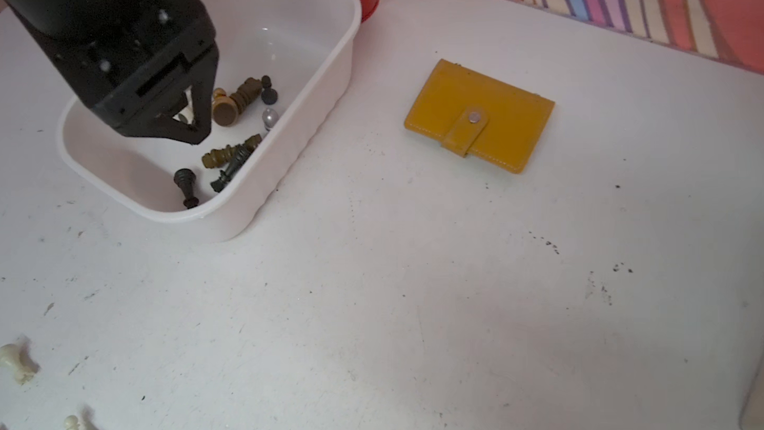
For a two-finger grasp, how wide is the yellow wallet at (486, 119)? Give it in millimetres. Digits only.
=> 106
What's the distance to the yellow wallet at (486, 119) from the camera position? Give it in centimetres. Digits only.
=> 29.8
